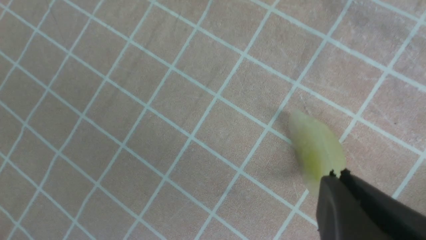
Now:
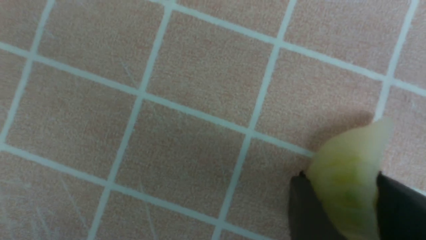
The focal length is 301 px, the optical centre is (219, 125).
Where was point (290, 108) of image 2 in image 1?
out of view
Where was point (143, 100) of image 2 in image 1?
out of view
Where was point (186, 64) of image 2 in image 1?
out of view
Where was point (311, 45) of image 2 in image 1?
out of view
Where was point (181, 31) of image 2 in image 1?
out of view
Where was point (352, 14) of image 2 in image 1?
out of view
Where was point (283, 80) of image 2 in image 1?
out of view
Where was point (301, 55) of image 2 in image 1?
out of view
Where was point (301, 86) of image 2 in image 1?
out of view
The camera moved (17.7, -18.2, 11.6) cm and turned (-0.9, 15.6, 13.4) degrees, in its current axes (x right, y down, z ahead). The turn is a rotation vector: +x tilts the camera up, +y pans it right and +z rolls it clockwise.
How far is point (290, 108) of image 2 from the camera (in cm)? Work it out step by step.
Match in image 1: out of view, so can't triangulate
Depth ≈ 13.3 cm
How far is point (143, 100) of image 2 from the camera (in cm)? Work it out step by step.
Match in image 1: out of view, so can't triangulate
Depth ≈ 13.4 cm
